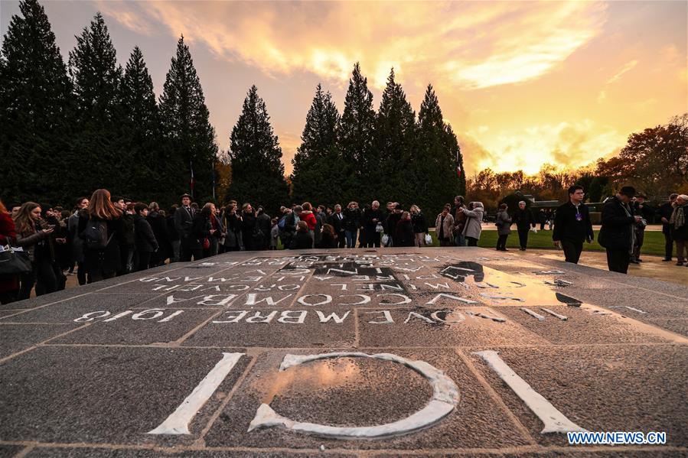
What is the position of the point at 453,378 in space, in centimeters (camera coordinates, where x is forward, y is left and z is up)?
(222, -67, -92)

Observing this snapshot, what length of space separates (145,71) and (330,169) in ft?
65.0

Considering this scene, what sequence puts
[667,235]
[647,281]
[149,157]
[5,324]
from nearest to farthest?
[5,324], [647,281], [667,235], [149,157]

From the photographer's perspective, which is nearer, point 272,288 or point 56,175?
point 272,288

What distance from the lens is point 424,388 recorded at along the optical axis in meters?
2.10

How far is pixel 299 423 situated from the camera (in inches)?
69.4

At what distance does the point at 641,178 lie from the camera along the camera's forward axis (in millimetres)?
44344

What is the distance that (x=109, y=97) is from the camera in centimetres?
3106

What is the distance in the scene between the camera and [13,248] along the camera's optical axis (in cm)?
452

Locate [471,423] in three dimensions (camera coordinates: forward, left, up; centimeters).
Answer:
(175, -62, -94)

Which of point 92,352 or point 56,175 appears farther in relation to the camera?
point 56,175

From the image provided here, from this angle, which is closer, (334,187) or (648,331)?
(648,331)

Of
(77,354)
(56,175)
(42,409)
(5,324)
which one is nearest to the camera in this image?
(42,409)

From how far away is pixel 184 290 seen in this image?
5020 mm

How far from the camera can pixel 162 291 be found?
16.2 feet

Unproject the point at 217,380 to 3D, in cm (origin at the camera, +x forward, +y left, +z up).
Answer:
(222, 78, -93)

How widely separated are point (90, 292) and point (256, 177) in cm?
3437

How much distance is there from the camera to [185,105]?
3706cm

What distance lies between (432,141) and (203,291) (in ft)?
126

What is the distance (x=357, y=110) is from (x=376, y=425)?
123 feet

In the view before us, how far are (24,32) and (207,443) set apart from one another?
37.8m

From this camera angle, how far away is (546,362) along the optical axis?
243cm

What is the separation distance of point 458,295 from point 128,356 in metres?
3.52
